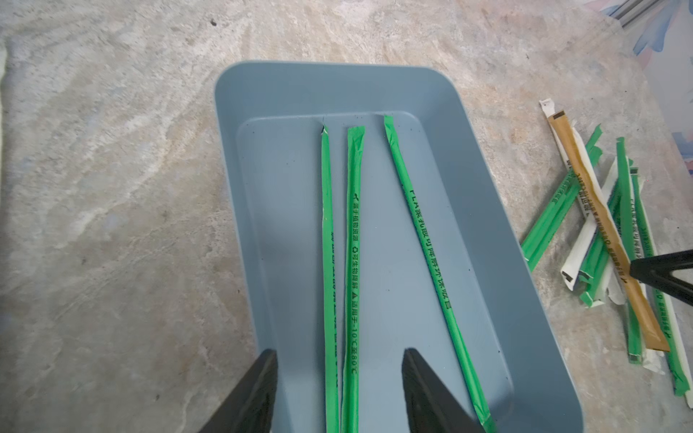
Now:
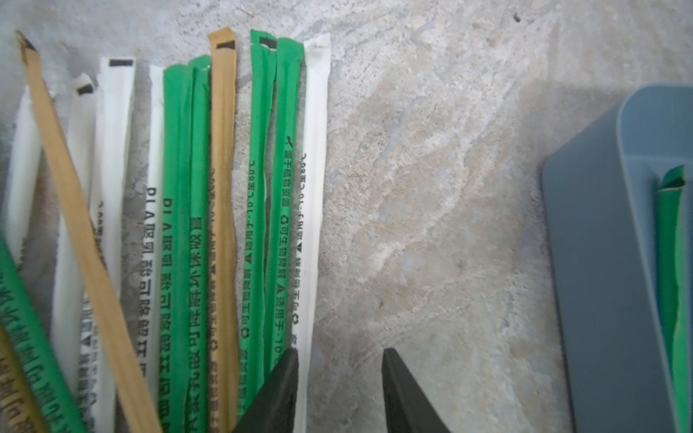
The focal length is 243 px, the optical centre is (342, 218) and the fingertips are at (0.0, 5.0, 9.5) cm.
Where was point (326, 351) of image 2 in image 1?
[20, 314]
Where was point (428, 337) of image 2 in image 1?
[135, 276]
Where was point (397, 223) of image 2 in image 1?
[99, 193]
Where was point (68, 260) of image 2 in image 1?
out of view
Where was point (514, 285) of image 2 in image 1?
[215, 220]
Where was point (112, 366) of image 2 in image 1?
out of view
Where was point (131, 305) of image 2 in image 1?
out of view
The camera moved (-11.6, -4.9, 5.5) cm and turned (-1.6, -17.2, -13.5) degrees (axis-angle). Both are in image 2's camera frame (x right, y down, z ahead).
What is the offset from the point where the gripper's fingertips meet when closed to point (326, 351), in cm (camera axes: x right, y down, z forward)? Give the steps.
Same point in image 1: (20, 314)
Lens distortion: small
Corrected for the turn = (20, 314) rotated by (1.6, 17.2, 13.5) degrees = (160, 233)
Disparity in x = 160 - 326 = -166 px
Pixels from centre = 160 - 342 = -182 px
Depth = (focal length × move right - pixels from centre × move ahead) / disparity = (243 × (-11.6) - (-182) × 5.5) / (-166) = (-2818.8 - (-1001)) / (-166) = -1817.8 / (-166) = 11.0 cm
Right of the camera ≈ -0.7 cm
Down from the camera ≈ 5.6 cm
From the fingertips = (right, down, depth) - fingertips = (-0.7, 5.6, 11.0) - (0.0, 5.0, 9.5) = (-0.7, 0.6, 1.5) cm
If I closed now, would that point be between the fingertips? maybe
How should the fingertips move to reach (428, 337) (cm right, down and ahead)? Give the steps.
Same point in image 1: (135, 276)
Lens distortion: small
Corrected for the turn = (135, 276) rotated by (1.6, 17.2, 13.5) degrees = (232, 226)
Disparity in x = 232 - 428 = -196 px
Pixels from centre = 232 - 342 = -110 px
Depth = (focal length × move right - pixels from centre × move ahead) / disparity = (243 × (-11.6) - (-110) × 5.5) / (-196) = (-2818.8 - (-605)) / (-196) = -2213.8 / (-196) = 11.3 cm
Right of the camera ≈ 4.0 cm
Down from the camera ≈ 5.2 cm
From the fingertips = (right, down, depth) - fingertips = (4.0, 5.2, 11.3) - (0.0, 5.0, 9.5) = (4.0, 0.2, 1.8) cm
If I closed now, would that point be between the fingertips? no
